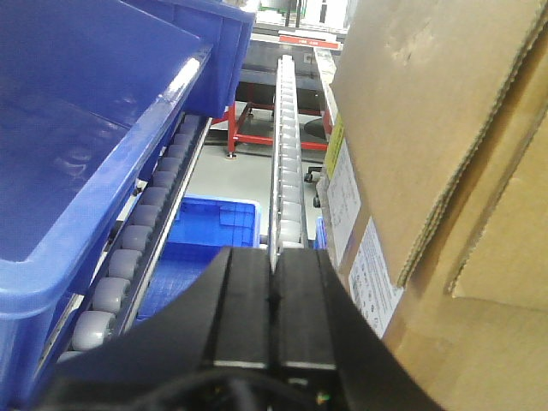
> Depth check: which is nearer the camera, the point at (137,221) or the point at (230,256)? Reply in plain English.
Should be the point at (230,256).
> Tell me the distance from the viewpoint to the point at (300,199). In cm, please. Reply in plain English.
About 53.9 cm from the camera.
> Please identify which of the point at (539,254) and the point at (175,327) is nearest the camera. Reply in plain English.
It's the point at (175,327).
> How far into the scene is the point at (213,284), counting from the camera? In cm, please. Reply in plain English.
Close to 9.5 cm.
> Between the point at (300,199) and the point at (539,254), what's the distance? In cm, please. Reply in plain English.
It's about 38.2 cm.
